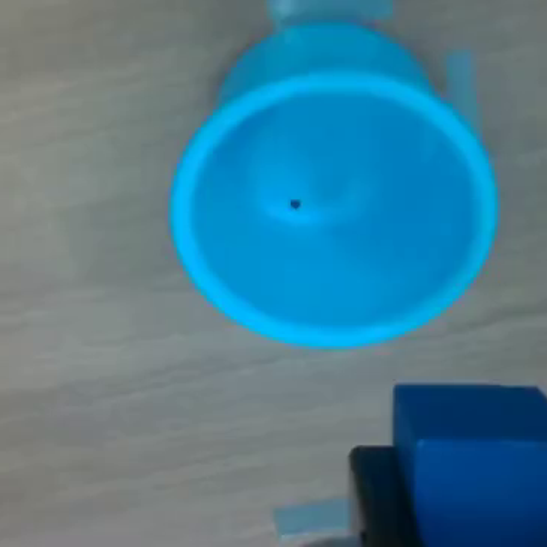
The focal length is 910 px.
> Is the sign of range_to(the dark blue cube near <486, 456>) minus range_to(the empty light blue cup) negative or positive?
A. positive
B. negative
B
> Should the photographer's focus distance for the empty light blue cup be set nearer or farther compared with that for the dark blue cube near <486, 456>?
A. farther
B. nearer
A
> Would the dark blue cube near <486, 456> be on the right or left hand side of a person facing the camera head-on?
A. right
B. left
B
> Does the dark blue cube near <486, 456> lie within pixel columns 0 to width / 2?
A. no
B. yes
A
